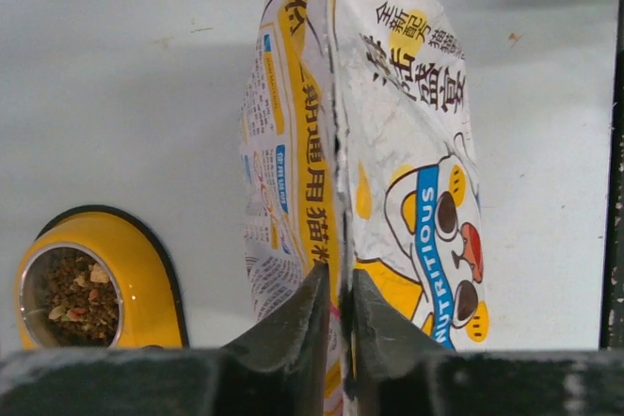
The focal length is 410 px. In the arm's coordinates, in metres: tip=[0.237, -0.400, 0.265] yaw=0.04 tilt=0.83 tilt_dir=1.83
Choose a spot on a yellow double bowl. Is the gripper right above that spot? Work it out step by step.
Yellow double bowl: pixel (101, 234)
Going straight down, the gripper lands at: (336, 274)
Gap right in the image: about -0.321 m
Gap up in the image: about -0.011 m (measured parallel to the ground, though from here the point appears above the landing spot)
Image right, in the arm's axes = (cos(yaw), sin(yaw)) = (cos(0.04), sin(0.04)) = (0.999, 0.040)
Image up, in the arm's axes = (-sin(yaw), cos(yaw)) = (-0.040, 0.999)
Move = gap right * image right + gap up * image up = -0.321 * (0.999, 0.040) + (-0.011) * (-0.040, 0.999) = (-0.320, -0.024) m
Target = tip + move = (0.237, -0.400) + (-0.320, -0.024) = (-0.083, -0.424) m
Distance to move = sqrt((-0.320)^2 + (-0.024)^2) = 0.321 m
Lined up (within 0.02 m)? 0.321 >= 0.02, so no
